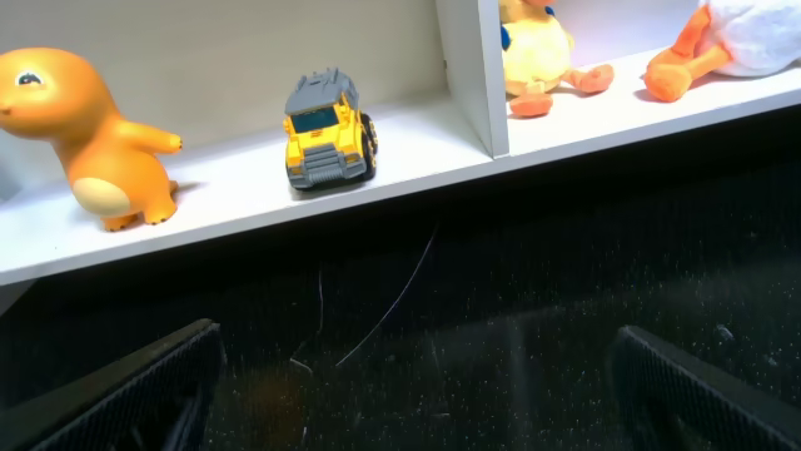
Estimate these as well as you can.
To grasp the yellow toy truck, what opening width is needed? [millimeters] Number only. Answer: 67
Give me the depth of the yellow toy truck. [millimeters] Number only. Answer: 287
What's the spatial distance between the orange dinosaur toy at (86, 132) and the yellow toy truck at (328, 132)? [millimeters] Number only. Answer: 172
